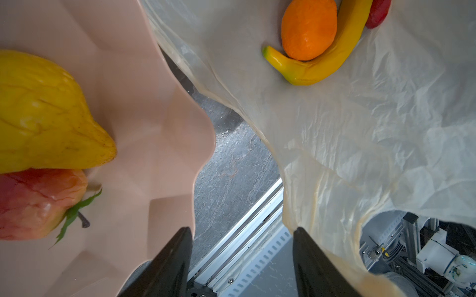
the on-screen vertical direction for getting the red fruit at (377,13) to the peach plate at (154,129) is down
Carrying the yellow banana to the peach plate at (154,129) means a horizontal move to the left in the frame.
With the yellow pear-like fruit at (46,113) as the reference, the peach plate at (154,129) lies to the right in the picture.
from the camera's view, the peach plate at (154,129) is, relative to the red fruit at (377,13), on the left.
In this shot, the vertical image direction of the peach plate at (154,129) with respect to the yellow banana is down.
In image terms, the vertical direction the yellow pear-like fruit at (46,113) must move to reach the red fruit at (377,13) is up.
Against the yellow banana, in depth from the camera, the yellow pear-like fruit at (46,113) is closer.
